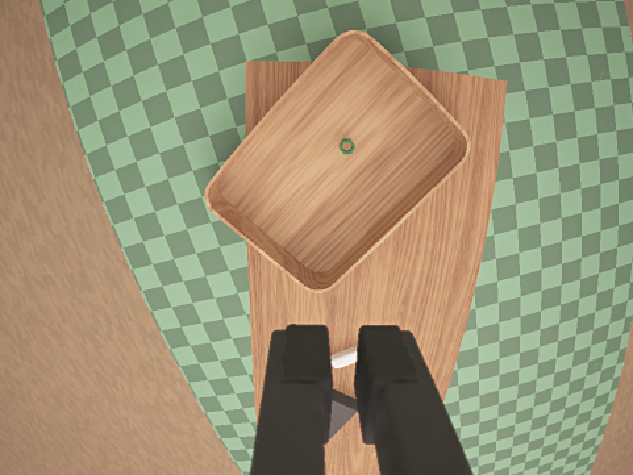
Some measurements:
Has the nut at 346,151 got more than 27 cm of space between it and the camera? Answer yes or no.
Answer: yes
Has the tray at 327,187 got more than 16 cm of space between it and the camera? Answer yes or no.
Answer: yes
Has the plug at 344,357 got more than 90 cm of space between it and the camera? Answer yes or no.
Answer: no
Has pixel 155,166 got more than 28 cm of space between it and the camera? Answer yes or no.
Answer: yes
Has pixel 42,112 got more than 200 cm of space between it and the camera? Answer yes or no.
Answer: no
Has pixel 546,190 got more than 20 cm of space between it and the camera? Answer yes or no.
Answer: yes
